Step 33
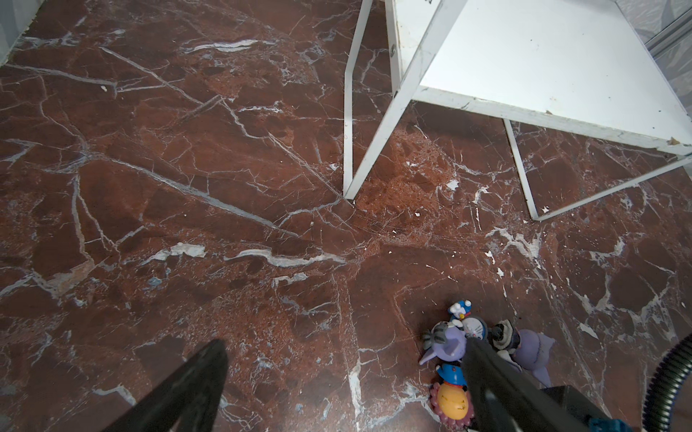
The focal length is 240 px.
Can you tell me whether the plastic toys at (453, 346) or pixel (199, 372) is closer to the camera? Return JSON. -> {"answer": "pixel (199, 372)"}
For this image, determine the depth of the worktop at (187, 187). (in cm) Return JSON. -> {"answer_cm": 26.6}
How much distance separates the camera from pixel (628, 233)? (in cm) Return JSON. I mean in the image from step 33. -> {"answer_cm": 39.5}
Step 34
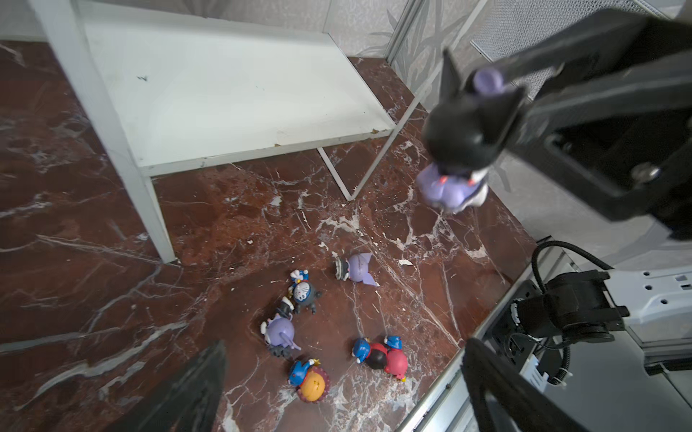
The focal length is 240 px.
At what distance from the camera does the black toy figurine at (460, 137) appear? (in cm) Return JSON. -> {"answer_cm": 9.9}
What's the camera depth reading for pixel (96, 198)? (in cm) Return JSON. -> {"answer_cm": 30.1}
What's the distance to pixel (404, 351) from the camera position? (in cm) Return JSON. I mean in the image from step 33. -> {"answer_cm": 25.5}
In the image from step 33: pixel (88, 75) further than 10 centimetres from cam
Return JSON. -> {"answer": true}
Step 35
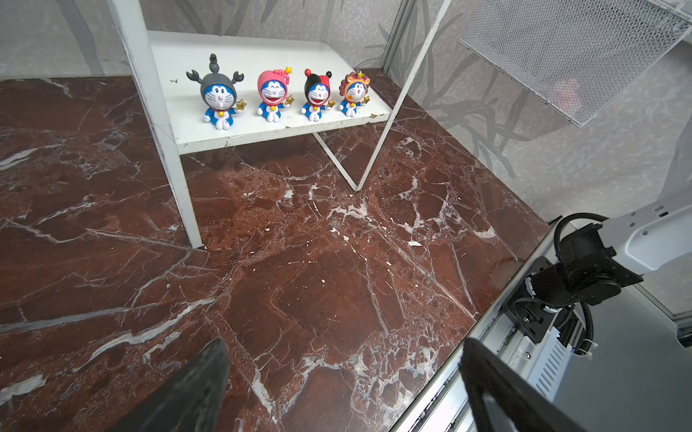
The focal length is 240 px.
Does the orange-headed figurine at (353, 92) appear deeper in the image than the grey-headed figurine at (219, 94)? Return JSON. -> {"answer": true}
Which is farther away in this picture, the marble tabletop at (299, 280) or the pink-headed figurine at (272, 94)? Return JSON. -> {"answer": "marble tabletop"}
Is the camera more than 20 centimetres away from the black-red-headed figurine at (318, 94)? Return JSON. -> {"answer": true}
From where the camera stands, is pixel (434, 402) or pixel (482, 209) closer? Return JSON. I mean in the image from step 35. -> {"answer": "pixel (434, 402)"}
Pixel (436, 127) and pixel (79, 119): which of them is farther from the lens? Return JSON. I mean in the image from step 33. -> {"answer": "pixel (436, 127)"}
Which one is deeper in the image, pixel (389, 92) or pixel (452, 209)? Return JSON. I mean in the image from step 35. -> {"answer": "pixel (389, 92)"}
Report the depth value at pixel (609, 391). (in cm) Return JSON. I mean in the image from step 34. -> {"answer_cm": 46.0}
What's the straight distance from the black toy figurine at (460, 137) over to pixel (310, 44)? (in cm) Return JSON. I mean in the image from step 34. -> {"answer_cm": 33.7}
